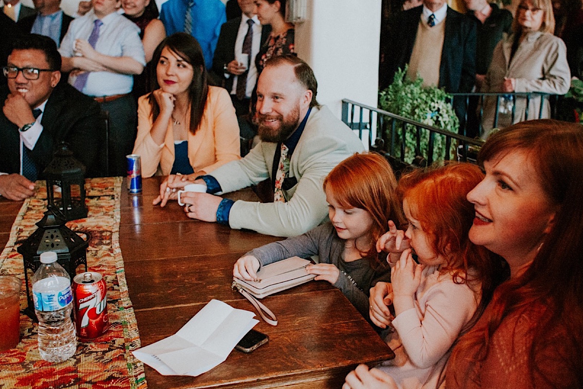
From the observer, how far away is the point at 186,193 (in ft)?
6.85

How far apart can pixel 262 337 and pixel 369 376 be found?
0.25m

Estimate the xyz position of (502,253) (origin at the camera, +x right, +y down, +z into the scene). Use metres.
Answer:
(0.44, 0.12, 1.12)

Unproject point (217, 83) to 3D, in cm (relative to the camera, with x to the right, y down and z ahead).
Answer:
(-63, -94, 450)

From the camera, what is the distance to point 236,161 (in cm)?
255

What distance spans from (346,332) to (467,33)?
3893 millimetres

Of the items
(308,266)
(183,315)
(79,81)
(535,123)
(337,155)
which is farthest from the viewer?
(79,81)

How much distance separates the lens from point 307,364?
109 centimetres

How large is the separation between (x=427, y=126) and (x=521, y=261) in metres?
1.34

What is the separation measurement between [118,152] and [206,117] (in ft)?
3.89

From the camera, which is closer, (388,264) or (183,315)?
(183,315)

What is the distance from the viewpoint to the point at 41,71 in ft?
8.76

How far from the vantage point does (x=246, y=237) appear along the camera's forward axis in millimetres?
1841

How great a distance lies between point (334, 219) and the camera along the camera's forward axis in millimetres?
1648

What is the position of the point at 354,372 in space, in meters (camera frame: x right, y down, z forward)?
(0.13, 0.37, 1.10)

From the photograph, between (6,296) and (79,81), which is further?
(79,81)

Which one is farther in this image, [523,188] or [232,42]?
[232,42]

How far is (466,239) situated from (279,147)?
1208mm

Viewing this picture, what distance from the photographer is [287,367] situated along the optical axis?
3.53 feet

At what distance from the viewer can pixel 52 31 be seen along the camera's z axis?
14.5 ft

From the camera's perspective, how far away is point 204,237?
182cm

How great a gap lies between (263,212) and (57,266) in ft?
2.81

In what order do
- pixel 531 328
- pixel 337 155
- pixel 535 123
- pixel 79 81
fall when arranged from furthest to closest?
pixel 79 81 → pixel 337 155 → pixel 535 123 → pixel 531 328
